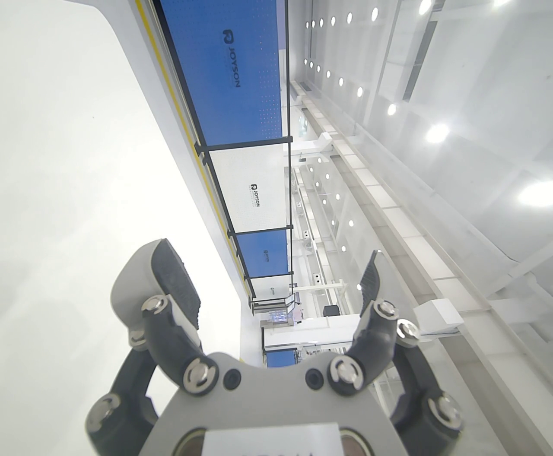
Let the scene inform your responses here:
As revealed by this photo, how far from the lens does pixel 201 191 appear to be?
2292mm

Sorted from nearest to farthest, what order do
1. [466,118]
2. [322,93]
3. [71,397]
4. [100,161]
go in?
[71,397] < [100,161] < [466,118] < [322,93]

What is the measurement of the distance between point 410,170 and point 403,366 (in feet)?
13.400

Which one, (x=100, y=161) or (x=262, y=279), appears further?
(x=262, y=279)

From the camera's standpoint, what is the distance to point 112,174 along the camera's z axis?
0.280m

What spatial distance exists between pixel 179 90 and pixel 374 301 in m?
2.517

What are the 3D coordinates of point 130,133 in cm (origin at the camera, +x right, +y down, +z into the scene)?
(-23.6, -17.9, 32.7)

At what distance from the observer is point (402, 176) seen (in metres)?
3.420

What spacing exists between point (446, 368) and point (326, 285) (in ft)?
8.872

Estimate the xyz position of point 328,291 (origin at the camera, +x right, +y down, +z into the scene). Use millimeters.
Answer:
(1521, 1343, 5115)

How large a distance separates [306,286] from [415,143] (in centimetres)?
370.0

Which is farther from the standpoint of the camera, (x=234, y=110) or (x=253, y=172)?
(x=253, y=172)

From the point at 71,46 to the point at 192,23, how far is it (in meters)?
2.029

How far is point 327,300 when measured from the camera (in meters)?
5.069

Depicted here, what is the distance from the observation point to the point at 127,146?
0.318m

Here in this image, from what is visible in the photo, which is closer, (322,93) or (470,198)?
(470,198)

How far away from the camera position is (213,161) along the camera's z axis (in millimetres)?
2227

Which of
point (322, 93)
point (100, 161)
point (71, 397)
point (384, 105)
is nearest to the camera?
point (71, 397)

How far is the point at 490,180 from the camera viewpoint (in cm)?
212.5

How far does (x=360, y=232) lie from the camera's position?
15.067 feet

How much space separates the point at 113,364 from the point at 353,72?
589.5 cm

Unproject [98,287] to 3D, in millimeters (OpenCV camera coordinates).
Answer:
(-213, 59, 239)

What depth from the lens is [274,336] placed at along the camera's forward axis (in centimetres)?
378.3
